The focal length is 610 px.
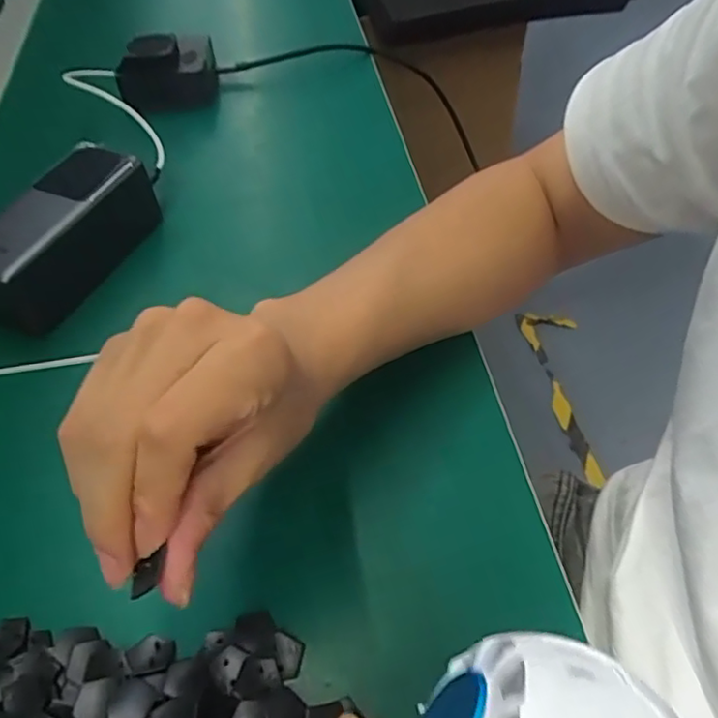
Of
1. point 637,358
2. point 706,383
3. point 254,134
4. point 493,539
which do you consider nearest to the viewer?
point 706,383

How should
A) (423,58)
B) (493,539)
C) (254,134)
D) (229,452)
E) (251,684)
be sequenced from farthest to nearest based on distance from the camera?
(423,58) > (254,134) > (493,539) > (251,684) > (229,452)

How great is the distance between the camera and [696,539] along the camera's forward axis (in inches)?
12.18

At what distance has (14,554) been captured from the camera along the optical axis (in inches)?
15.67

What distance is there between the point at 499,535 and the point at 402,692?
3.50 inches

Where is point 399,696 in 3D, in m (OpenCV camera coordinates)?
(0.018, 0.149, 0.272)

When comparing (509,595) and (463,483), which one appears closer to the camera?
(509,595)

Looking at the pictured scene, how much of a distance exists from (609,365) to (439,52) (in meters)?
0.68

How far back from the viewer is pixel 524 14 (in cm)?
102.7

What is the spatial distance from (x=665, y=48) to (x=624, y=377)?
1.05 meters

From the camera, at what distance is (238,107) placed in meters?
0.56

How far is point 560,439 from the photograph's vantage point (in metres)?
1.17

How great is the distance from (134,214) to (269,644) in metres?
0.28

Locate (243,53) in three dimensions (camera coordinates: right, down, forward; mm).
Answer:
(-227, -598, 1203)

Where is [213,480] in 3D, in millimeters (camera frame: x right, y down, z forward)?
(-49, 41, 207)

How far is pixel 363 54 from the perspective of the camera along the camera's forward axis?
595 mm

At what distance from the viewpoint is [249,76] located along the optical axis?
58.3cm

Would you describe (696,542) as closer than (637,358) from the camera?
Yes

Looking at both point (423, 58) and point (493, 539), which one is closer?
point (493, 539)

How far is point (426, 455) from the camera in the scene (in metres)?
0.34

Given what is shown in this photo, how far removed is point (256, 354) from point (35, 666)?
0.569 feet

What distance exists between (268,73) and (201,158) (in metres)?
0.14

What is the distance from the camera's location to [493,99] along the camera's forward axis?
1.17m
